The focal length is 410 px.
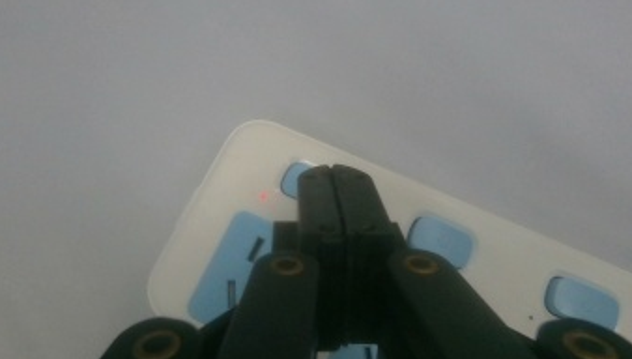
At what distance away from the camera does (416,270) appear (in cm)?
7.2

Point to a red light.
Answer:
[262,197]

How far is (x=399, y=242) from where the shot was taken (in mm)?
84

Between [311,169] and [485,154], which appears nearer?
[311,169]

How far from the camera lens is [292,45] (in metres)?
0.18

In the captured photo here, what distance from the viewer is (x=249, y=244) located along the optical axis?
0.404 ft

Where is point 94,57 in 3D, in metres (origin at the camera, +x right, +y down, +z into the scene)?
(-0.099, -0.055, 0.175)

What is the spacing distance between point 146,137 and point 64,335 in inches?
3.12

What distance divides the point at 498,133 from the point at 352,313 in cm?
12.0

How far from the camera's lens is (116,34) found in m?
0.18

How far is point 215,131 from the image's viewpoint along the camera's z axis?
0.17m

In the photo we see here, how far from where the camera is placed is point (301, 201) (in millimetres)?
93

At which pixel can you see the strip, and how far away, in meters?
(212, 223), 0.125 meters

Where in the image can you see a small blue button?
(296, 174)

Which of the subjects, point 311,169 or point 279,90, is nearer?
point 311,169

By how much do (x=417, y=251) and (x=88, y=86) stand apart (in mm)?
159

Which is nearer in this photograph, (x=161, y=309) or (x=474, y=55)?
(x=161, y=309)

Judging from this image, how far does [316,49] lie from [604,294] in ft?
0.45

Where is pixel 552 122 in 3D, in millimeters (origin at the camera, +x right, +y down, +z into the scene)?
(98, -24, 173)

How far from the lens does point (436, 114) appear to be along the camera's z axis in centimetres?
17.2
